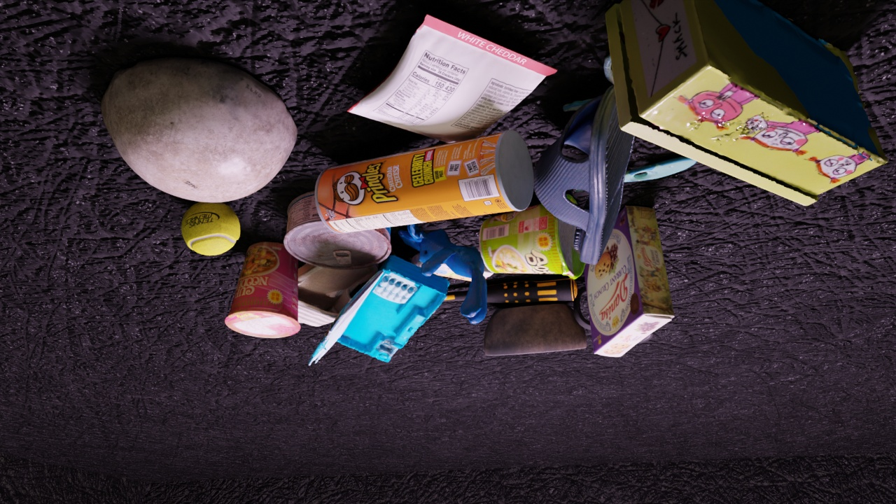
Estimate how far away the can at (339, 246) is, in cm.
79.4
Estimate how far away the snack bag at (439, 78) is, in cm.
57.1
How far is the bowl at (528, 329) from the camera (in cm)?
102.1
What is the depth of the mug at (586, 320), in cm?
96.9
